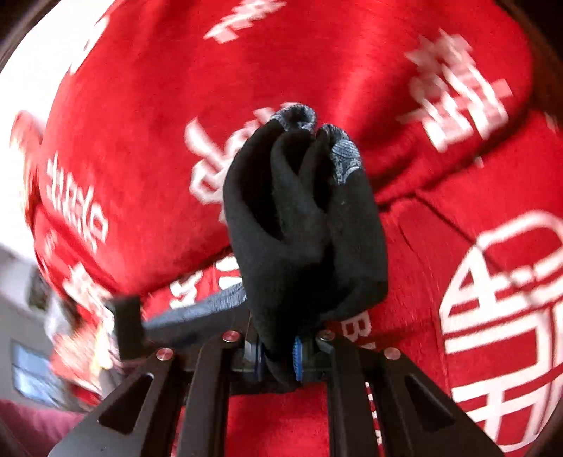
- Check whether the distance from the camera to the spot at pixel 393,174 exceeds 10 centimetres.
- yes
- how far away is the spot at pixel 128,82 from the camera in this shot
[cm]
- 17.6 centimetres
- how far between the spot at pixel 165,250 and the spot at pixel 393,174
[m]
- 0.384 metres
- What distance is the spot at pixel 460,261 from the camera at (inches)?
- 7.0 inches
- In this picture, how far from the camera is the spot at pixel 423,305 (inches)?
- 7.5 inches
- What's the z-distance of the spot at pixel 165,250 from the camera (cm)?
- 36.2 centimetres
